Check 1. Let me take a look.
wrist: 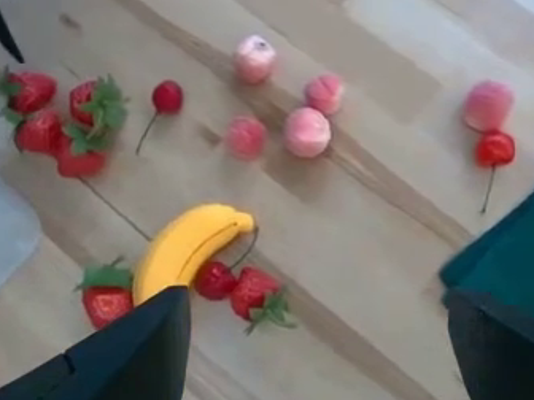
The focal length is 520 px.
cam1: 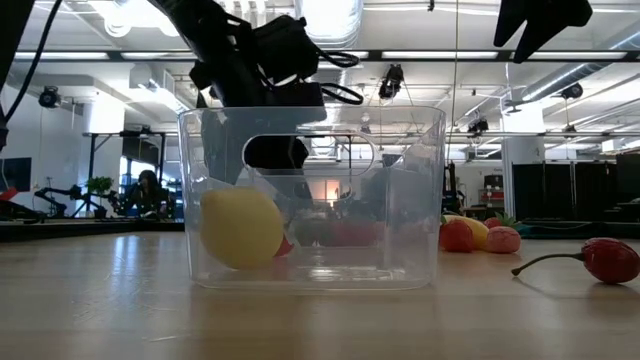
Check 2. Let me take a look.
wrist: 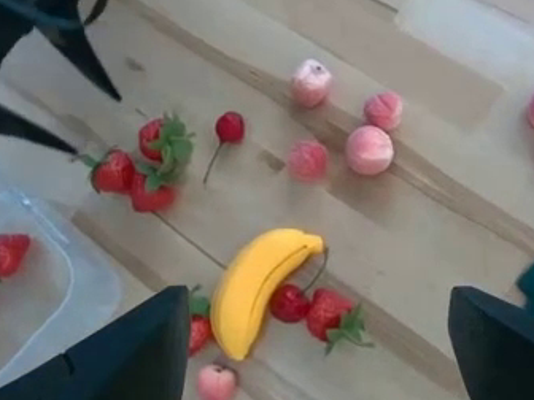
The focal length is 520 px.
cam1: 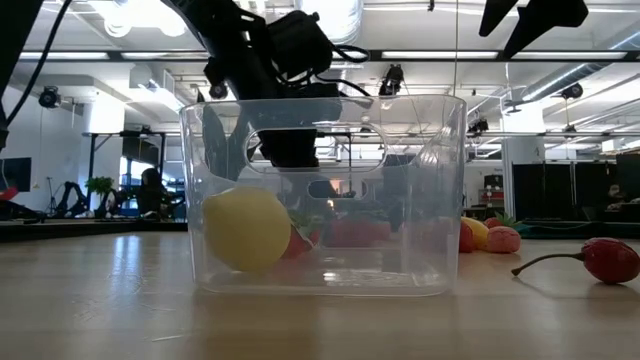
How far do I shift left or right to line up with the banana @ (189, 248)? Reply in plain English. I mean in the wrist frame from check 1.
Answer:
For the banana @ (189, 248): 7.2 centimeters to the left.
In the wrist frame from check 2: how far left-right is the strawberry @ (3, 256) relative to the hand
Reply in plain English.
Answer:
Best guess: 22.0 centimeters to the left.
